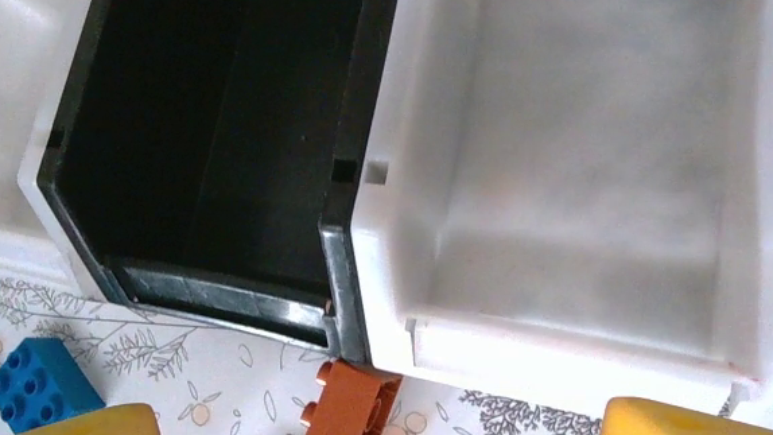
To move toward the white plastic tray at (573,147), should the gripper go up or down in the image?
up
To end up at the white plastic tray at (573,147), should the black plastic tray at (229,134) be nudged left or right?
right
